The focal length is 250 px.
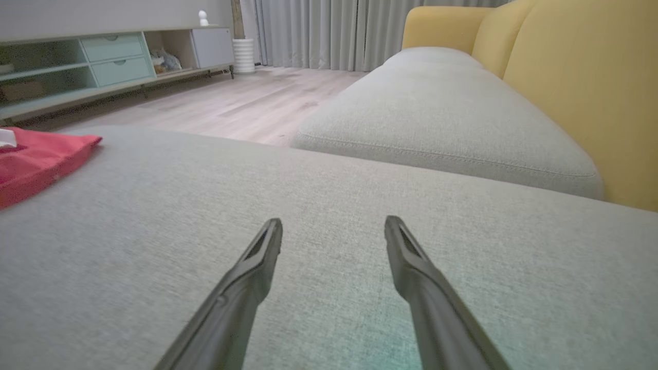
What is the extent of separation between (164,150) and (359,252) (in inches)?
11.07

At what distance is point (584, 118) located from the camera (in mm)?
506

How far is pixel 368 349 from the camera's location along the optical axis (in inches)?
4.41

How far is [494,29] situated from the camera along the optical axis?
145.7cm

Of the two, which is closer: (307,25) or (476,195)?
(476,195)

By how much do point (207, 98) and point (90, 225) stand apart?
2.26 metres

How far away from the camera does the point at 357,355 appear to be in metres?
0.11

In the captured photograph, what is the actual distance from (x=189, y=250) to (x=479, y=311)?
0.557 ft

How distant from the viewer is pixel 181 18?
2.38 m

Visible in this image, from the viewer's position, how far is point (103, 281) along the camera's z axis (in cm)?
14.1

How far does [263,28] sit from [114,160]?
3996 mm

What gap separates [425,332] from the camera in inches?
2.63

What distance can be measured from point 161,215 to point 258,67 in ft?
13.25

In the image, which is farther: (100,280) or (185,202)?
(185,202)

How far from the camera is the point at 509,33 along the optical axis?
45.57 inches

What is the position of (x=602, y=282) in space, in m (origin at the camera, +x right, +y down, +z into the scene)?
(0.163, 0.045, 0.143)

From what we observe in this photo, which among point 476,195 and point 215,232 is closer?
point 215,232

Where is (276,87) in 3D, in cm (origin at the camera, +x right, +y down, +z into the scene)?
(-52.0, -117.6, 248.7)

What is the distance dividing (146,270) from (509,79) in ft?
4.56

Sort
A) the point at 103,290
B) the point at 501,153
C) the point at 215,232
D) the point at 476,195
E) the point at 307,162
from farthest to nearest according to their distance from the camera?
1. the point at 501,153
2. the point at 307,162
3. the point at 476,195
4. the point at 215,232
5. the point at 103,290

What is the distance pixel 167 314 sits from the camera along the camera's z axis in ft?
0.41

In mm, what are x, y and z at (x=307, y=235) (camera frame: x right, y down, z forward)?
(-15, 20, 171)

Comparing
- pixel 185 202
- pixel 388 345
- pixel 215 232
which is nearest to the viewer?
pixel 388 345
